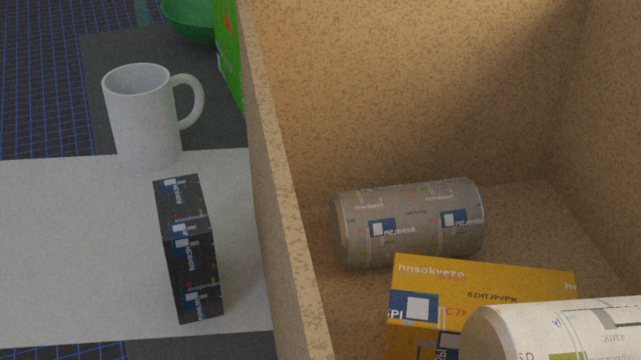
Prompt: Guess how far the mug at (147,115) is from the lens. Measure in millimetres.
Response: 654 mm.

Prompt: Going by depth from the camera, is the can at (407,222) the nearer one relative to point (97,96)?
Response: Yep.

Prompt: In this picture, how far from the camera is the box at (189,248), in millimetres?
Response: 490 mm.

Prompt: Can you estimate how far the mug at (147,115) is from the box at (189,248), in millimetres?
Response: 211 mm.

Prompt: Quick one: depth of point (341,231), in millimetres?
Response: 537 mm.

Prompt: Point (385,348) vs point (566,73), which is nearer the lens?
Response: Point (385,348).

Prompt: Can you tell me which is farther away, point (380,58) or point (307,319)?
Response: Point (380,58).

